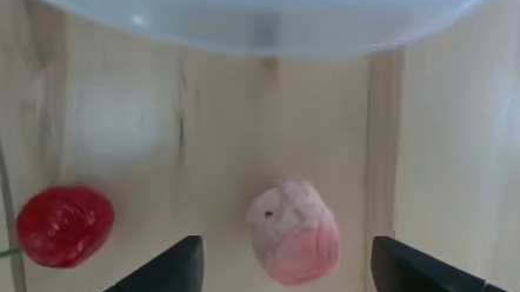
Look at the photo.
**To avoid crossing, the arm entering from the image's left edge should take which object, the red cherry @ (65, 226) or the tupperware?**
the red cherry

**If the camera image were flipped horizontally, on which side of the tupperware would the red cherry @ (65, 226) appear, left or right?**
right

